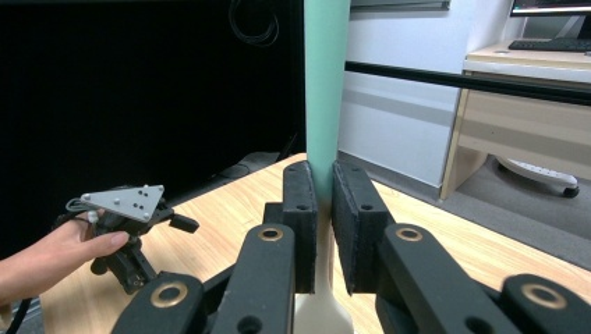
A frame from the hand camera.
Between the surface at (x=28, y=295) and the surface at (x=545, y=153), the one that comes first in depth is the surface at (x=28, y=295).
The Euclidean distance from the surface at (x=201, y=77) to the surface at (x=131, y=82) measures 29.2 centimeters.
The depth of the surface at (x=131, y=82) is 114.7 centimeters.
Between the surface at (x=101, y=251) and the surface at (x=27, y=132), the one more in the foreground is the surface at (x=101, y=251).
